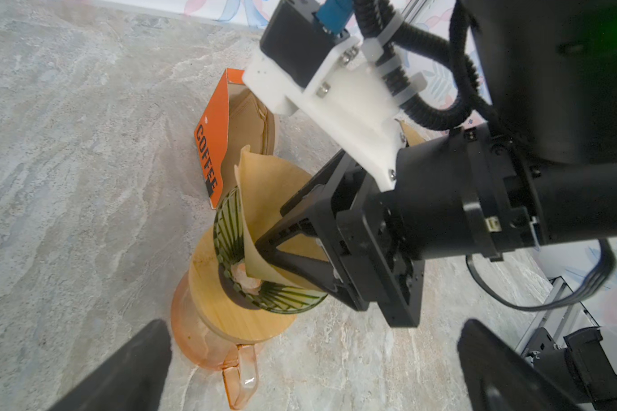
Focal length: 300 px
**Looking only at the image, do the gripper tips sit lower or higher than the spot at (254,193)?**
lower

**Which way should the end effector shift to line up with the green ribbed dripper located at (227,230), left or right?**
left

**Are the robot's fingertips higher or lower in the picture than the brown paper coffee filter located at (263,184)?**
lower

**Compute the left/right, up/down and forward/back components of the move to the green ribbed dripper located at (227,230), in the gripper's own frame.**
left by 0.058 m; down by 0.039 m; forward by 0.098 m

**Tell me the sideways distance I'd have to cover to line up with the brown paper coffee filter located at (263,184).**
left by 0.038 m

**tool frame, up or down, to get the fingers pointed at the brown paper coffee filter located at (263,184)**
down

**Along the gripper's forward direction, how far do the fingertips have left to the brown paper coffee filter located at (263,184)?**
0.131 m

